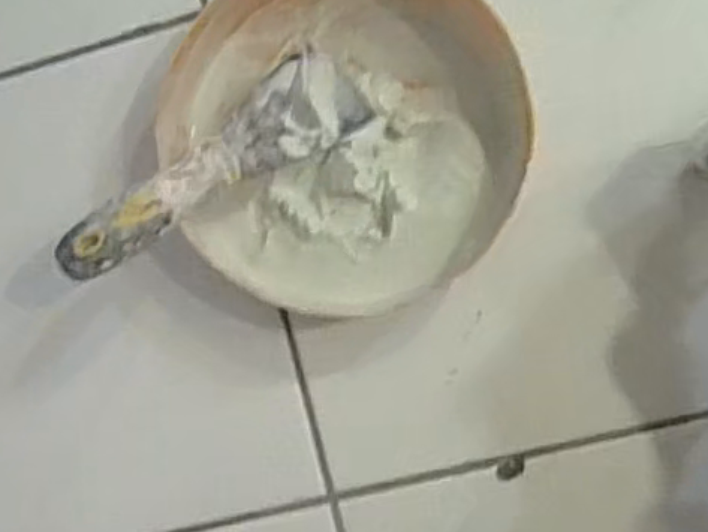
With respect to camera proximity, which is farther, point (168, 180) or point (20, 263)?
point (20, 263)

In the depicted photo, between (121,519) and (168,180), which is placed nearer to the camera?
(168,180)

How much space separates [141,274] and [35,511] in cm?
16.1

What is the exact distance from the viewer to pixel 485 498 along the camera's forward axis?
1.607 ft

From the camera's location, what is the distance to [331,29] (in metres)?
0.490

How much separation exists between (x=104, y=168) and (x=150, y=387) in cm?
13.6

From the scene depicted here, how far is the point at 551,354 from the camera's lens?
484mm

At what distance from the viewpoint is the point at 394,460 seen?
49.4cm

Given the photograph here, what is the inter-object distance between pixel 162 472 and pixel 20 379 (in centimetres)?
10.6

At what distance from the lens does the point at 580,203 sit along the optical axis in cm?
47.6

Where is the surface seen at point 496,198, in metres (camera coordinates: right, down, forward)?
(0.078, -0.037, 0.467)

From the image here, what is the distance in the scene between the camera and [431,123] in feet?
1.587

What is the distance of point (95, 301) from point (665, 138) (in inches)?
13.54

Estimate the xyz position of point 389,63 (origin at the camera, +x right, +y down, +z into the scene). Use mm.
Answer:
(21, -118, 490)

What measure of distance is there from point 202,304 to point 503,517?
21.4 centimetres

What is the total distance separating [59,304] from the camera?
505 mm

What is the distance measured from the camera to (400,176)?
473 millimetres

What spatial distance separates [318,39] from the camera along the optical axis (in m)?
0.489

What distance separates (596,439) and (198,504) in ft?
0.773

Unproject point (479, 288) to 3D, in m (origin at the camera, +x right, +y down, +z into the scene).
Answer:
(0.072, 0.013, 0.486)
